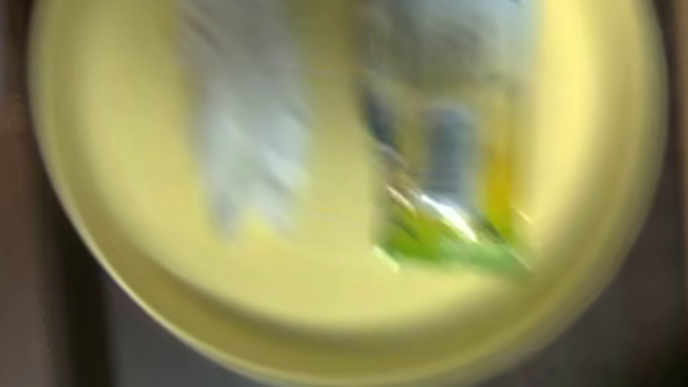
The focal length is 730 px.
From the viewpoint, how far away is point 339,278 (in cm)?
22.8

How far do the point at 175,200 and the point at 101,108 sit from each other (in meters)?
0.03

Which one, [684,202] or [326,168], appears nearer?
[326,168]

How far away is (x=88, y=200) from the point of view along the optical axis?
205mm

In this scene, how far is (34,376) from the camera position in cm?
21.6

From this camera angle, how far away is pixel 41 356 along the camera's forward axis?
21.6cm

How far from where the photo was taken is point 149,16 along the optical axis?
0.709ft

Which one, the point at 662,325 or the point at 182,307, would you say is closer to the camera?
the point at 182,307

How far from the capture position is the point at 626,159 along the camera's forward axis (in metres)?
0.23

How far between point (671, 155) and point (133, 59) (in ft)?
0.59

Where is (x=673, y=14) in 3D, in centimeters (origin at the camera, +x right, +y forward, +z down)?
(11.6, 25.0, -6.3)

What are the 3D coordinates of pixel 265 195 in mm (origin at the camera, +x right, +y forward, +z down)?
(-23, 221, 1)

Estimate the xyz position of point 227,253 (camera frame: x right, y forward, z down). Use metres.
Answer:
(-0.035, 0.221, 0.018)

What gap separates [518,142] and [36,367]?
0.16 m

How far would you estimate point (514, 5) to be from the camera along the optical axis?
21.2 cm

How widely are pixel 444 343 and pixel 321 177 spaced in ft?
0.21

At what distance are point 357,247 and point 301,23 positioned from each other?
2.84 inches

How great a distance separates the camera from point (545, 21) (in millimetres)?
238

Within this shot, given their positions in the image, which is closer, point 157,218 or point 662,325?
point 157,218

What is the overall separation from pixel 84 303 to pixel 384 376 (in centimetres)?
9.1

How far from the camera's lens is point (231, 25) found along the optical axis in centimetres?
20.3
